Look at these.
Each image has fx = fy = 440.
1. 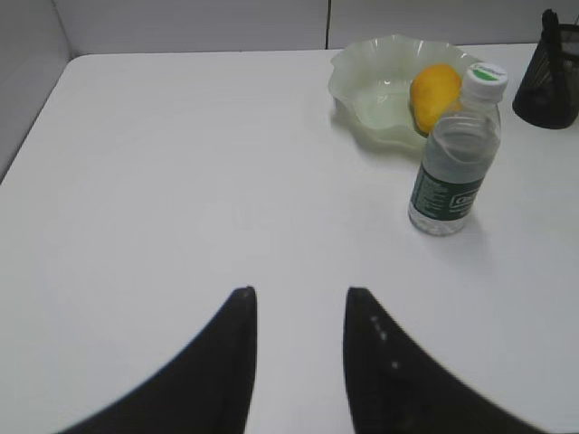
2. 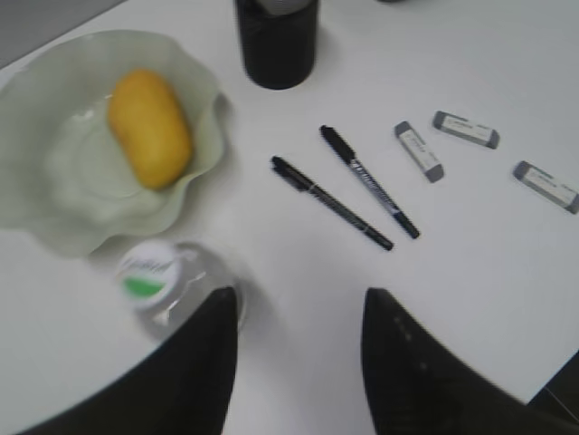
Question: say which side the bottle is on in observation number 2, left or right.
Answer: left

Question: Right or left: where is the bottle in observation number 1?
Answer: right

